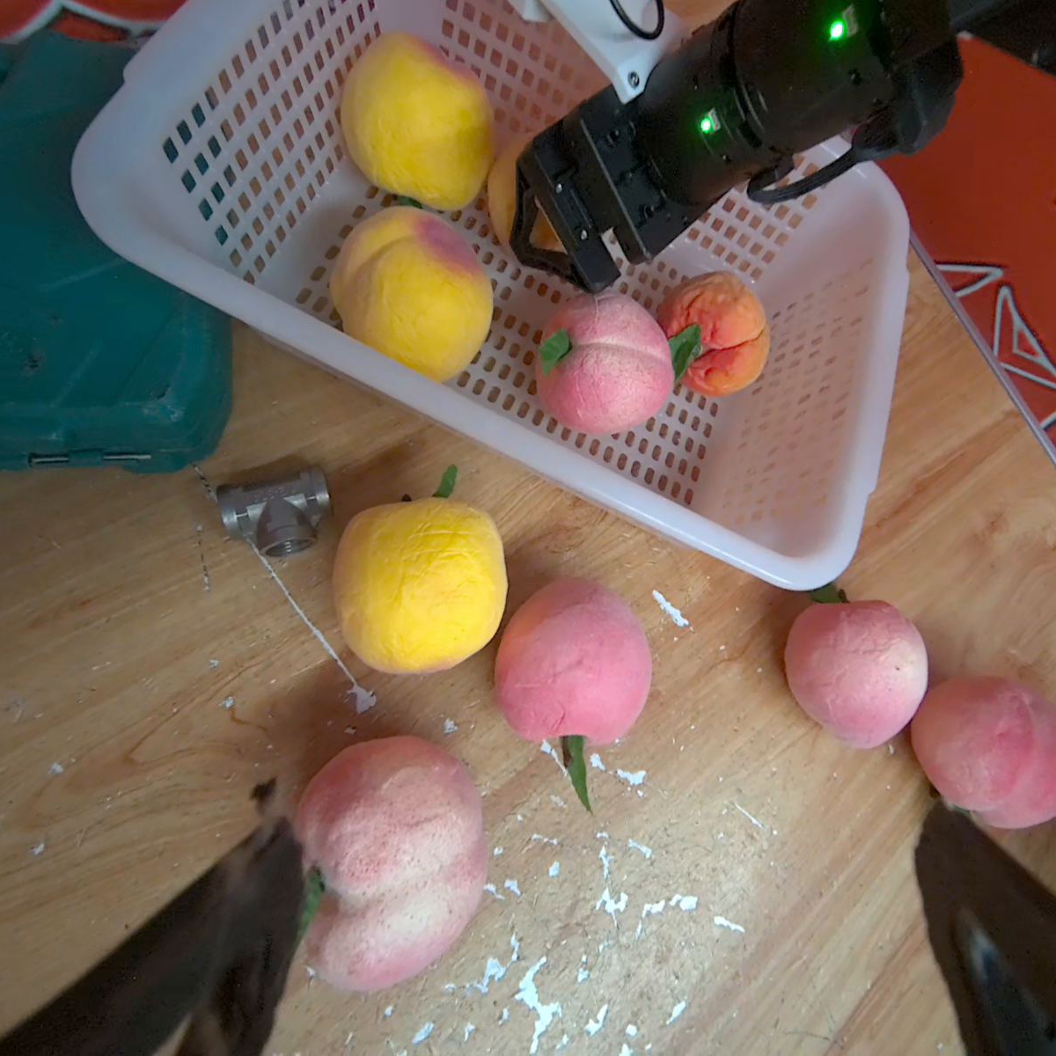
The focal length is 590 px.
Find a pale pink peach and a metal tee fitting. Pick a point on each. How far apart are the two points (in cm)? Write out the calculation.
Pale pink peach: at (392, 858), depth ≈ 21.8 cm
Metal tee fitting: at (277, 516), depth ≈ 28.4 cm
Difference across the image ≈ 14.1 cm
Depth difference = 28.4 - 21.8 = 6.6 cm
Distance = √(difference across the image² + depth difference²) = √(14.1² + 6.6²) = 15.6 cm
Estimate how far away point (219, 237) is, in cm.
28.5
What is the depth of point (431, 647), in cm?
25.0
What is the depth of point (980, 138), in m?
0.52
